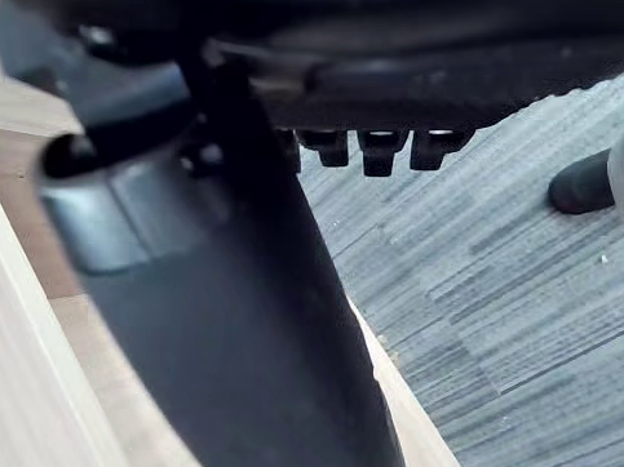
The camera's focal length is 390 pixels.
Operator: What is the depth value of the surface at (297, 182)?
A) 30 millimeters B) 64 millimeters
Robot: B
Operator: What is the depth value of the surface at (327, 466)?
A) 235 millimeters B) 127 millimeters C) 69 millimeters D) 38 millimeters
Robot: C
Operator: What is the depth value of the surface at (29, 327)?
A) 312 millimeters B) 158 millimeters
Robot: A
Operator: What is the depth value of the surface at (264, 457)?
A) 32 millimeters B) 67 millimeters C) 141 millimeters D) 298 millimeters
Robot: B
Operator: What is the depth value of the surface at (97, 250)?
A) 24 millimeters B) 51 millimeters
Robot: B
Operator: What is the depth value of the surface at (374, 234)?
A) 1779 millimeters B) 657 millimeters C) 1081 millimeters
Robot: B
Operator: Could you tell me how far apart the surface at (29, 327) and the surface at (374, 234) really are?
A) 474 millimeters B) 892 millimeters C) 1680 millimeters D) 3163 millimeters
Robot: A
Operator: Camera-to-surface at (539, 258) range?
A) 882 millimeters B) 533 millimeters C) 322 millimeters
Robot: B
